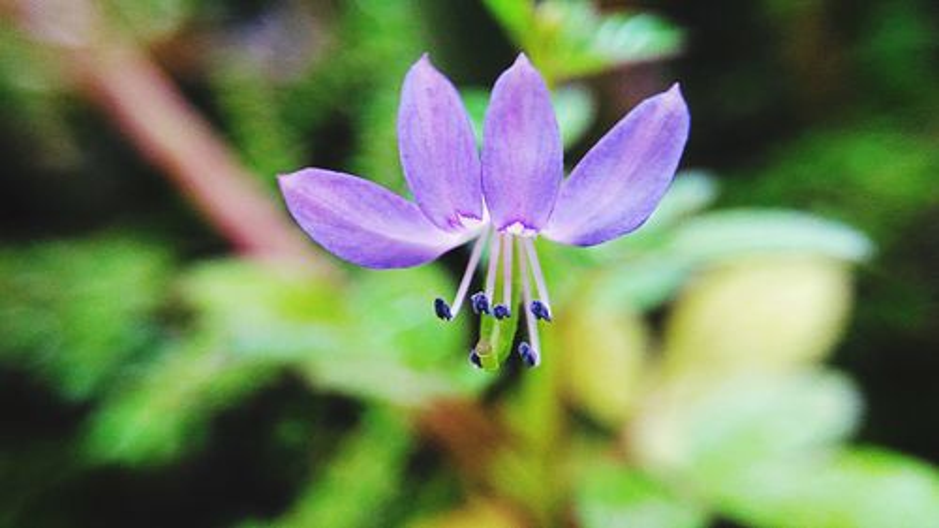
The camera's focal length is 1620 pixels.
**I need to know: is the flower petal @ (363, 220) nearer the camera than the green leaf @ (714, 243) is? Reply YES or NO.**
YES.

**Pick the farther one: pixel (660, 243) or the purple flower @ (494, 186).**
Pixel (660, 243).

**0.2 m: is pixel (0, 421) farther than that from the camera? Reply YES or NO.**
NO.

**When you look at this photo, can you tell me which of the two, pixel (566, 59) or pixel (378, 139), is positioned farther away from the camera that took it?**
Pixel (378, 139).

**Please estimate how far the purple flower @ (494, 186) lies from the green leaf @ (714, 243). I need it in m.**
0.028 m.

